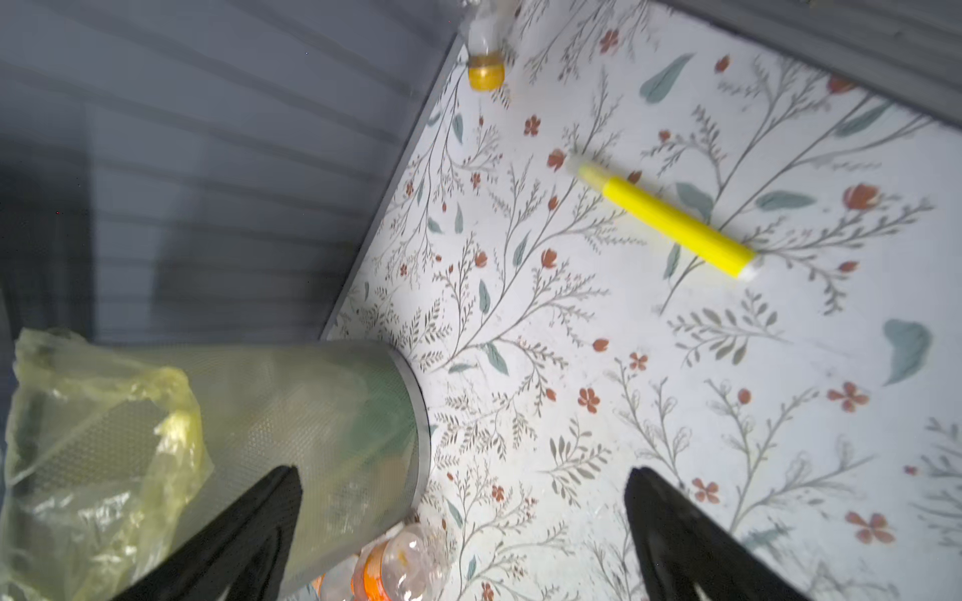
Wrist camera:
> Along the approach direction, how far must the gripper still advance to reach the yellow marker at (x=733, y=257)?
4.2 inches.
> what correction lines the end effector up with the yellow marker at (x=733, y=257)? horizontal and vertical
Right by 5.8 inches and up by 0.9 inches.
